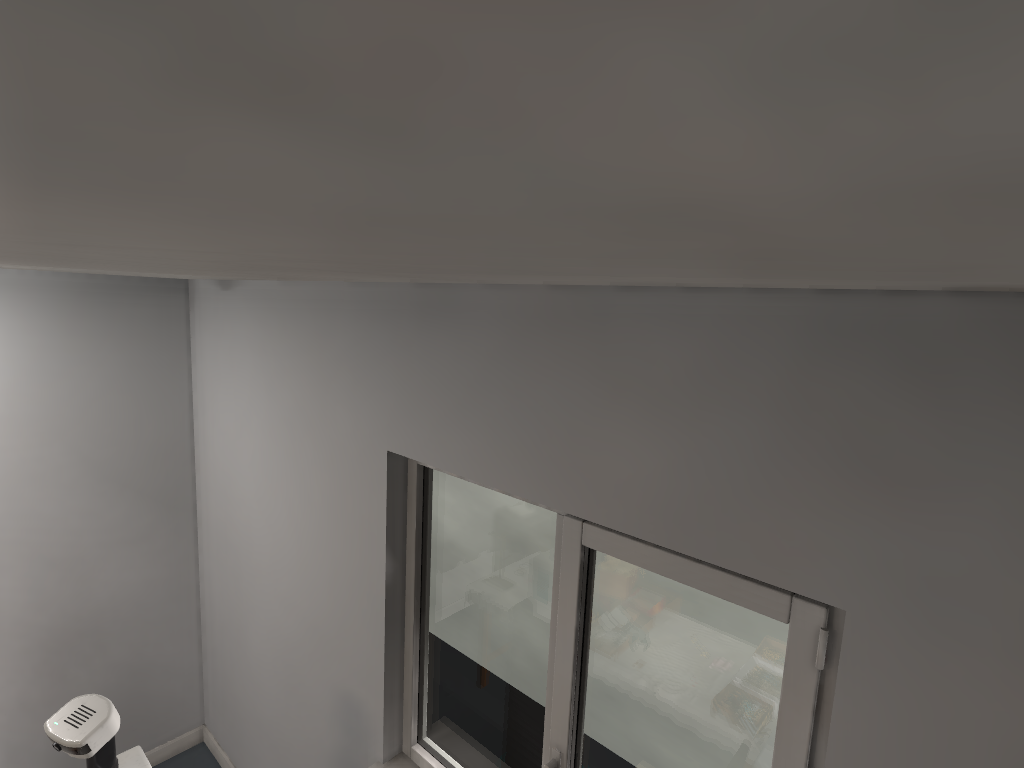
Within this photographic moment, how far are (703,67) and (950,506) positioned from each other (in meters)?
1.014

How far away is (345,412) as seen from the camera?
2.007 meters

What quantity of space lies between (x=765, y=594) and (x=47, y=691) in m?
3.379

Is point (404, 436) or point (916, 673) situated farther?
point (404, 436)

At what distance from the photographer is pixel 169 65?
12.4 centimetres

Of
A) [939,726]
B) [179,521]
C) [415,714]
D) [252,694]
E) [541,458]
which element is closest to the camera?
[939,726]

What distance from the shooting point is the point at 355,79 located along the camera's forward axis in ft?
0.418

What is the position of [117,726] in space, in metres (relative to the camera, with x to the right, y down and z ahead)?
(-0.944, 0.819, 1.335)

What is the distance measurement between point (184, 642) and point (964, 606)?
362.7 centimetres

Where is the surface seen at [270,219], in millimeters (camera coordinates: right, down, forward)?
(-164, -112, 379)

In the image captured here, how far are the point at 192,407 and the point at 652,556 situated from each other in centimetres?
272.4

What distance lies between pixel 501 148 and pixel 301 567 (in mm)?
2469

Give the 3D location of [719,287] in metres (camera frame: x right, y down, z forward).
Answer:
(0.399, -0.185, 1.073)

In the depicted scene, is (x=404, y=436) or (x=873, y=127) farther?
(x=404, y=436)

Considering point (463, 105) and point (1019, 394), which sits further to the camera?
point (1019, 394)

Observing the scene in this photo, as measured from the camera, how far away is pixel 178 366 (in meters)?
2.965

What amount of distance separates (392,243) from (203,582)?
10.966 ft

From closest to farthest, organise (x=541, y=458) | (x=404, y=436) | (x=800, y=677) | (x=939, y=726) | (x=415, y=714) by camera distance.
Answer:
(x=939, y=726) → (x=800, y=677) → (x=541, y=458) → (x=404, y=436) → (x=415, y=714)

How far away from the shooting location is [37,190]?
303mm

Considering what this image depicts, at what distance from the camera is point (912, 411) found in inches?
34.78

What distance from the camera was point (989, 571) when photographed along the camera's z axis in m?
0.835

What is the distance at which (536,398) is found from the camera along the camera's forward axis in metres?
1.402

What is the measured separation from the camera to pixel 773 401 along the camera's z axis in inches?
40.26
